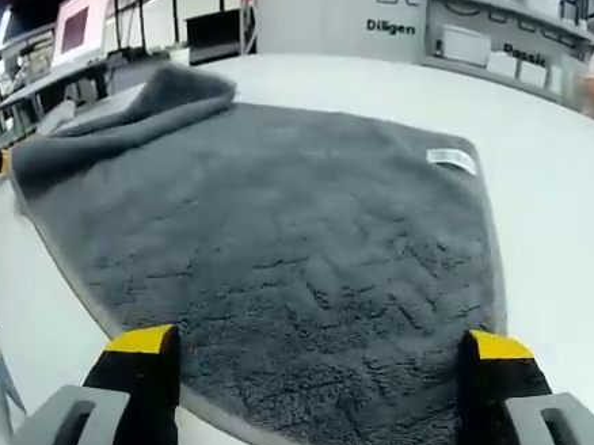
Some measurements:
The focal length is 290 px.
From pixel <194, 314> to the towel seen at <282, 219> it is 8.4 centimetres.
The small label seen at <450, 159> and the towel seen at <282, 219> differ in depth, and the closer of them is the towel.
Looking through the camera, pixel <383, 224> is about 17.6 centimetres away.
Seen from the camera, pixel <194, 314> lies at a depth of 13.0 centimetres.
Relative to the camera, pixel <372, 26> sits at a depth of 244.2 centimetres.
